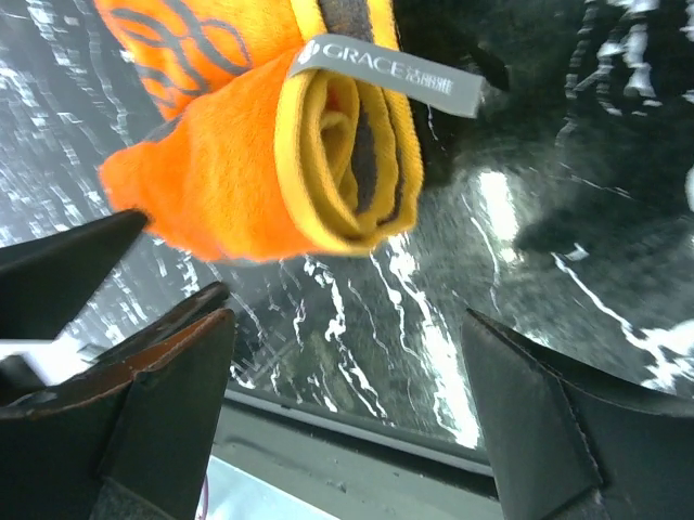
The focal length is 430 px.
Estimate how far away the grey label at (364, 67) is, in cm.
12.1
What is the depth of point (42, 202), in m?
0.437
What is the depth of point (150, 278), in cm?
37.8
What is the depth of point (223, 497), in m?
0.683
